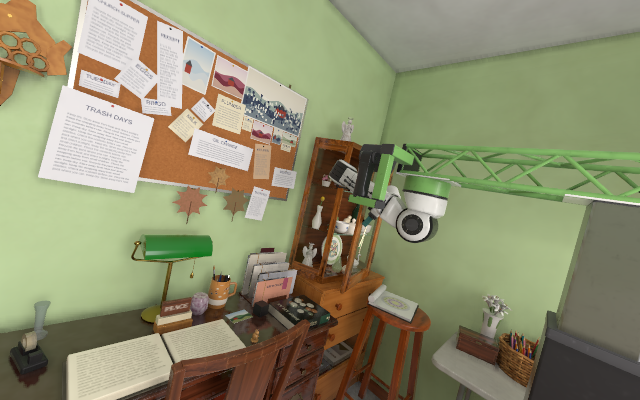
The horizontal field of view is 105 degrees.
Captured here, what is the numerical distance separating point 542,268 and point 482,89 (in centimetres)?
110.6

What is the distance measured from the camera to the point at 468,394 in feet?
4.542

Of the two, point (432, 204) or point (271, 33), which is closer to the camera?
point (432, 204)

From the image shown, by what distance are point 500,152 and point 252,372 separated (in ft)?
2.980

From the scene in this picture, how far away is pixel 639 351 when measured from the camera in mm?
448

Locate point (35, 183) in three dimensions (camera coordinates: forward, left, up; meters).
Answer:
(0.752, 0.867, 0.050)

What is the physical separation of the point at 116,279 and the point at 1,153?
51.5cm

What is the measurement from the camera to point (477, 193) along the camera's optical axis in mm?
1528

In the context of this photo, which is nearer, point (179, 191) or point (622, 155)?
point (622, 155)

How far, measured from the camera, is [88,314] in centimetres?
90.5

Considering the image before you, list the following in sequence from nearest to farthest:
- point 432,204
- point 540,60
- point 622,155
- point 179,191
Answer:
point 622,155 → point 432,204 → point 179,191 → point 540,60

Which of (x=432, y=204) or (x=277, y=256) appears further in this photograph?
(x=277, y=256)

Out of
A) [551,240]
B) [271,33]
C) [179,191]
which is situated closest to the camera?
[179,191]

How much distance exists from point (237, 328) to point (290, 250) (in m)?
0.604

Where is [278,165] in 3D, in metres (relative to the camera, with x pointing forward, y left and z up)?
(1.355, 0.228, 0.189)

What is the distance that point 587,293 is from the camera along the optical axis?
0.498m

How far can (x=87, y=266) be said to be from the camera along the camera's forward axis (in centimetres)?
87.7

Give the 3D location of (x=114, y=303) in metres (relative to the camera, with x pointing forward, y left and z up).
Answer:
(0.955, 0.795, -0.400)

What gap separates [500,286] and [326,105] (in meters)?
1.466

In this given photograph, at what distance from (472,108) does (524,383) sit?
150.0cm

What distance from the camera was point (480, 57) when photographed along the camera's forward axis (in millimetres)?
1589

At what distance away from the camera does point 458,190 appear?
5.256ft

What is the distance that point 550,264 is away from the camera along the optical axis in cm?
127.3
